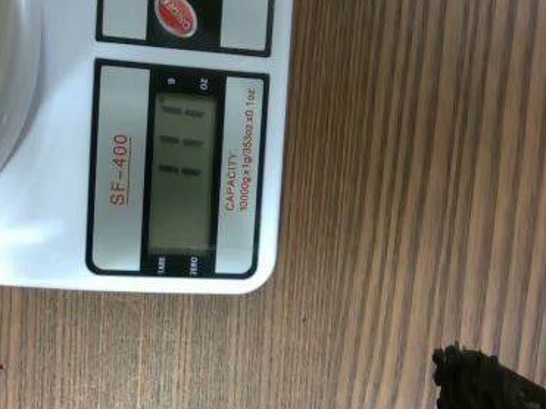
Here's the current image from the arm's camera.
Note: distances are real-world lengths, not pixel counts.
Straight-line distance, point (387, 387) to point (58, 249): 0.131m.
The direct distance between point (186, 196) and point (34, 387) works out to 0.095m.
Between point (518, 37) and point (490, 293), the distance is 0.095m.
The scene depth at point (58, 249) is 0.146m.
Along the camera's viewing axis, point (186, 196) is 0.153m out.
